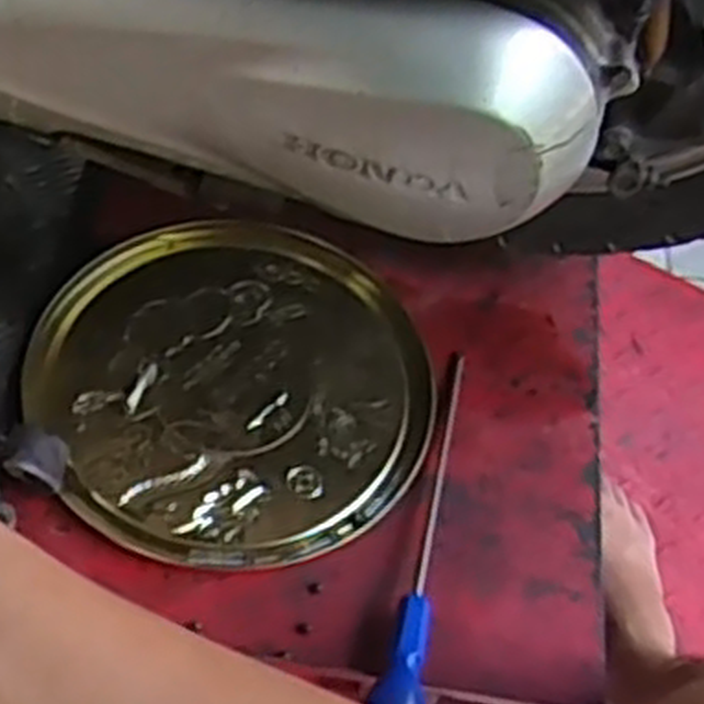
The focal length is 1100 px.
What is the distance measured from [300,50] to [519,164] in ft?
0.355

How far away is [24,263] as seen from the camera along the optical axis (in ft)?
2.485

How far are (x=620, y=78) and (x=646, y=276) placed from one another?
0.549 meters

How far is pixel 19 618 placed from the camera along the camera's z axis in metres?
0.340

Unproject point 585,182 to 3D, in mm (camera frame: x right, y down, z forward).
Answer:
(141, -102, 672)

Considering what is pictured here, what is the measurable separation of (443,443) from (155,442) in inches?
7.36

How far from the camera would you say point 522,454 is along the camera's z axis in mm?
731

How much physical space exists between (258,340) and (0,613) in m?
0.420

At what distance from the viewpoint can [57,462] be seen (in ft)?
2.131

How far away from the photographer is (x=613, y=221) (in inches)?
28.13

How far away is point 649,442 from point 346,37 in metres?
0.597

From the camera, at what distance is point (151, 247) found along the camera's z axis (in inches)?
30.76

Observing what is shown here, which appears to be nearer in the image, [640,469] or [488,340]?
[488,340]

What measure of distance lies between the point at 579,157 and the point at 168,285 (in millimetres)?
338

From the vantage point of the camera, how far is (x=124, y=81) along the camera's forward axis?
49.2 cm

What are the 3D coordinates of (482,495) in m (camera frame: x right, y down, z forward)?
(0.084, 0.092, 0.713)

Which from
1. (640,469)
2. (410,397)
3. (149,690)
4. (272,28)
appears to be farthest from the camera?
(640,469)

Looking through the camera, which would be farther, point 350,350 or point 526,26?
point 350,350

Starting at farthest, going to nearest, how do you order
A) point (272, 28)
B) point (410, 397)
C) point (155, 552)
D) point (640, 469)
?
point (640, 469), point (410, 397), point (155, 552), point (272, 28)

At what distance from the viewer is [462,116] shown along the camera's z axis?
472mm

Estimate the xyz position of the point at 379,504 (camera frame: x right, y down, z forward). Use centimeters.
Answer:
(1.7, 9.4, 68.1)

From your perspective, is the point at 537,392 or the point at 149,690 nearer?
the point at 149,690

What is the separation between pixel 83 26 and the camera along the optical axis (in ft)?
1.536
